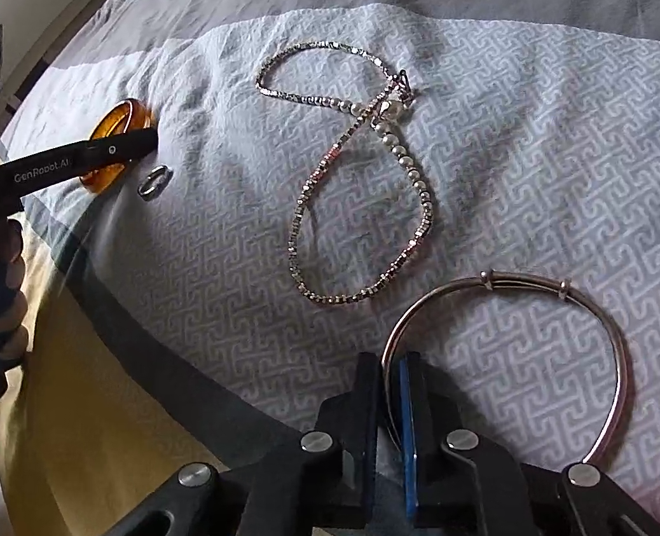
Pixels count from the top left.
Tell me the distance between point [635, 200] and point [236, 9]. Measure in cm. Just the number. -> 29.0
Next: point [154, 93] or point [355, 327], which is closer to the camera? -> point [355, 327]
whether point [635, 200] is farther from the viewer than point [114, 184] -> no
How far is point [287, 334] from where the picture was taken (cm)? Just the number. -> 12.2
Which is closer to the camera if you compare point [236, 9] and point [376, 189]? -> point [376, 189]
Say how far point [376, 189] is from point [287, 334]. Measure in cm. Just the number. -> 5.4
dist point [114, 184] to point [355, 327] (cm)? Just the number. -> 18.5
